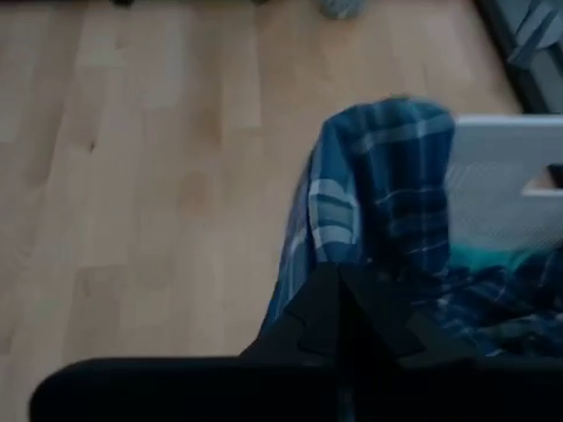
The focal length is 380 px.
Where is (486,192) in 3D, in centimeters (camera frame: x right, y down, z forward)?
(11.5, -1.0, 20.6)

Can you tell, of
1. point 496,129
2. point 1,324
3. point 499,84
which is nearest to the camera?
point 496,129

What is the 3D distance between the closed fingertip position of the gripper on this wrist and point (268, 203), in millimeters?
282

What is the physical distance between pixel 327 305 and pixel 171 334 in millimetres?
287

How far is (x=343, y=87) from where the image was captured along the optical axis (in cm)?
46.1

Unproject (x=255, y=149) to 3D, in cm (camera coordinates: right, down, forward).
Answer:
(-2.8, -6.7, 41.8)

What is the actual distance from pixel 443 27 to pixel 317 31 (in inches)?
7.02

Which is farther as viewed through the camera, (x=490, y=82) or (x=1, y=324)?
(x=490, y=82)

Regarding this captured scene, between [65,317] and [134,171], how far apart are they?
0.502 ft

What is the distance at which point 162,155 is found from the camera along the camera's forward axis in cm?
41.3

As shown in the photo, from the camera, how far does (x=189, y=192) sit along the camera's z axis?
392 mm

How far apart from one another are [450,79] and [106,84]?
423 millimetres

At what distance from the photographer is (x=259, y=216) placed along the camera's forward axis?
14.99 inches

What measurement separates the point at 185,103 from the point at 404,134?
34.0 cm

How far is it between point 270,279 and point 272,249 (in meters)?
0.03

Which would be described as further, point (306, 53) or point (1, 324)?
point (306, 53)

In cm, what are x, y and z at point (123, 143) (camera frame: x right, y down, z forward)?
(-17.1, -7.3, 42.0)

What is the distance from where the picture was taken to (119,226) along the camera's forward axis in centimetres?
37.5

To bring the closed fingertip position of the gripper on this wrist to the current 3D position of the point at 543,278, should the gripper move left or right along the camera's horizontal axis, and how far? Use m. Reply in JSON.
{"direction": "right", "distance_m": 0.160}

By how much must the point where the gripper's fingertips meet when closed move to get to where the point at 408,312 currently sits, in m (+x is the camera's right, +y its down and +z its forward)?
(0.008, 0.001, -0.036)

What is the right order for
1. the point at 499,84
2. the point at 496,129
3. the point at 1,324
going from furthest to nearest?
the point at 499,84
the point at 1,324
the point at 496,129

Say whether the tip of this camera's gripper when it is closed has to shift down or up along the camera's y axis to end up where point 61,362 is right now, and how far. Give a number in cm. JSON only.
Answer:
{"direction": "down", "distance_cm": 10.6}

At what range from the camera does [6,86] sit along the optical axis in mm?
457

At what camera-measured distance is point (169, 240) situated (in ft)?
1.21

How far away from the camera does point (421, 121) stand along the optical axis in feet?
0.53

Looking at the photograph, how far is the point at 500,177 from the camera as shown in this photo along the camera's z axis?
195mm

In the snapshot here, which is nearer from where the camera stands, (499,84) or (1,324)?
(1,324)
